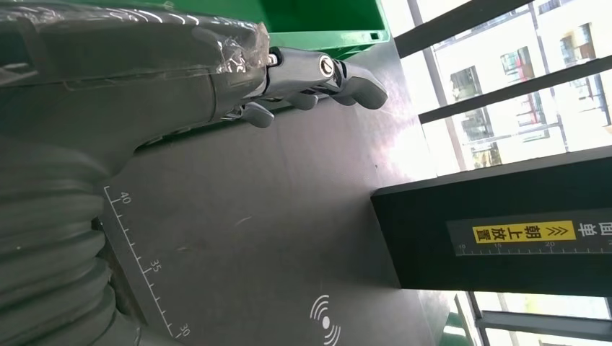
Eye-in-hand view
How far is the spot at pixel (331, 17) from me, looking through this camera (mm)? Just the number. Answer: 372
